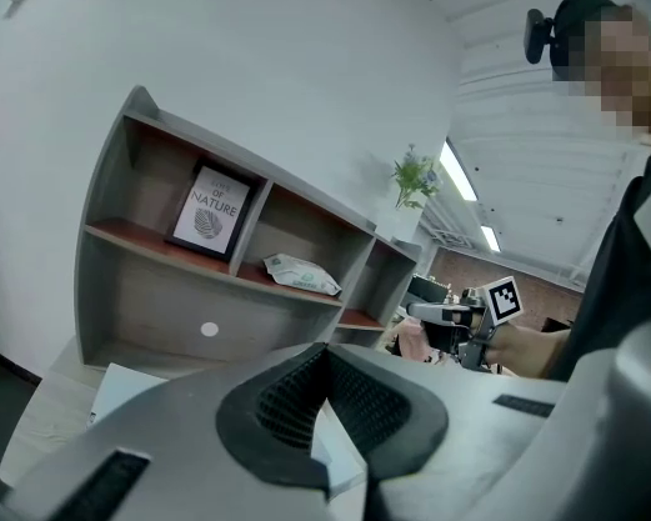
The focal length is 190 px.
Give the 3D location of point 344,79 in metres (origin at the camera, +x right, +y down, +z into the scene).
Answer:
(0.060, -0.566, 0.448)

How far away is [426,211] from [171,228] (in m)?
4.161

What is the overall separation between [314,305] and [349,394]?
556 millimetres

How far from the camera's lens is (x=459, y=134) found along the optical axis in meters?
1.597

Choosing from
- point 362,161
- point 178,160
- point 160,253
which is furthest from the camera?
point 362,161

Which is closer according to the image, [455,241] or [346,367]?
[346,367]

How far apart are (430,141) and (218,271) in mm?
967

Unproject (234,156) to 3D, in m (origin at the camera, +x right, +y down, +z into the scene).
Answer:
(-0.164, -0.186, 0.292)

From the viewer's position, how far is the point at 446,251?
14.942ft

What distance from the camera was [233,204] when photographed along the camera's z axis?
411mm

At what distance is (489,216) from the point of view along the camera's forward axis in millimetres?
2774

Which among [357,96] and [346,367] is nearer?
[346,367]

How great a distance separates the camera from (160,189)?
1.087ft

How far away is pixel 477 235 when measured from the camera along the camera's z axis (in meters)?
3.543

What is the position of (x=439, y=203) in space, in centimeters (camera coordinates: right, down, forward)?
(210.3, -105.0, 310.2)

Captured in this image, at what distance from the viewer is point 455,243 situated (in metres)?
4.168

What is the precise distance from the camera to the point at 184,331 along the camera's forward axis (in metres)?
0.451

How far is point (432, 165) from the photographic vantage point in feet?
1.544

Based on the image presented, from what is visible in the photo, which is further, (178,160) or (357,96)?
(357,96)

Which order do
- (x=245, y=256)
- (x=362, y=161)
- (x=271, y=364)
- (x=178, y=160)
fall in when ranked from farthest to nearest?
(x=362, y=161), (x=245, y=256), (x=178, y=160), (x=271, y=364)

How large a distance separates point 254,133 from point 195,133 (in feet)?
0.459

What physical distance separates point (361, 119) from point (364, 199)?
0.269 meters

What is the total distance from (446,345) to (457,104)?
2166mm
